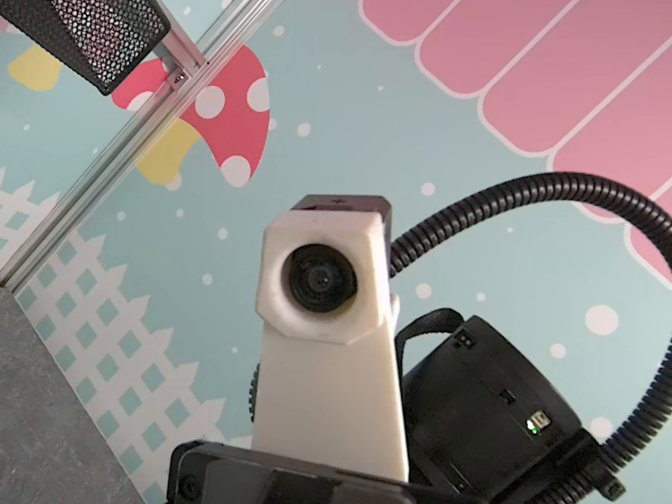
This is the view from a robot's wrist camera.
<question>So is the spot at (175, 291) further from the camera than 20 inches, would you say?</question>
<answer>yes</answer>
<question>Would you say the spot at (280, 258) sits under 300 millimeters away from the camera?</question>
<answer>yes</answer>
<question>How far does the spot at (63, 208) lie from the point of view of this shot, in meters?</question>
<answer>around 0.792 meters</answer>
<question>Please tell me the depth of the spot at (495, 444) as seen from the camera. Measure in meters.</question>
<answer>around 0.227 meters</answer>
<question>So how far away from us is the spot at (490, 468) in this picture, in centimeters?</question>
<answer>around 22.5 centimeters</answer>
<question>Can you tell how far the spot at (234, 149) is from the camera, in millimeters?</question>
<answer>around 794 millimeters</answer>
